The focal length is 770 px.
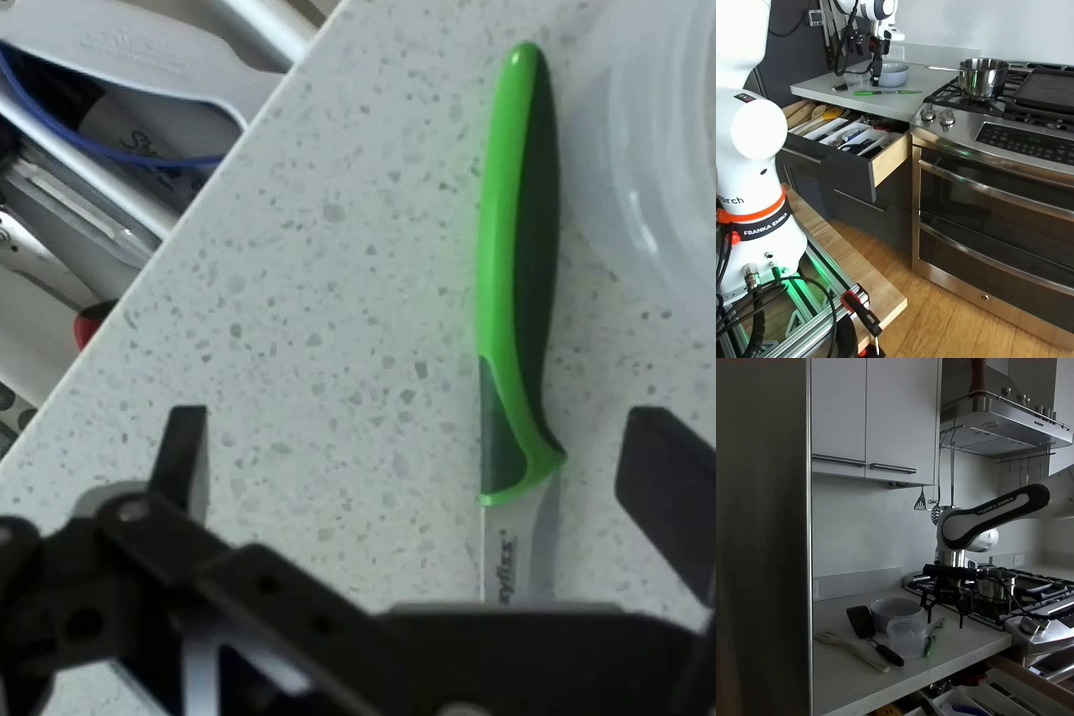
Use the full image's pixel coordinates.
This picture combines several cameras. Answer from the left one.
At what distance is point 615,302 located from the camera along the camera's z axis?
0.222 m

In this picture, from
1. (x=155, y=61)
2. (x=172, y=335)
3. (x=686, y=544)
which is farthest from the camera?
(x=155, y=61)

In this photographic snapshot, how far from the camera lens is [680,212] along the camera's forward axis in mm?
146

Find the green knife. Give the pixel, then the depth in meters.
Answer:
(513, 323), 0.205 meters

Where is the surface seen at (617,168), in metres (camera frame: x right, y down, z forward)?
(0.050, -0.037, 0.158)

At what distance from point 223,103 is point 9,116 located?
89 mm

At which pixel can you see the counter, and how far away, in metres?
(323, 344), 0.212 metres

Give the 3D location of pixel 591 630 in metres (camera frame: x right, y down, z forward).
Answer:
(0.028, 0.033, 0.097)

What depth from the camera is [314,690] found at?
76 millimetres

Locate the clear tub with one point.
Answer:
(654,189)

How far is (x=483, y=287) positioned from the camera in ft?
0.674

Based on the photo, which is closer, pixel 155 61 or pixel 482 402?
pixel 482 402

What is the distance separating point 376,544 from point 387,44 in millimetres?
137

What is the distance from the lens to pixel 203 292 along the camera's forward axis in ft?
0.675

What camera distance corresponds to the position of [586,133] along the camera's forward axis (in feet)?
0.685

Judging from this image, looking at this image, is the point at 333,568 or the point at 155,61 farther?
the point at 155,61

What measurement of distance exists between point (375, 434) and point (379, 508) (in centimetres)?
2.2

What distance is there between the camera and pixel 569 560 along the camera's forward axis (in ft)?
0.759

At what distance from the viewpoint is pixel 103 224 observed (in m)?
0.341
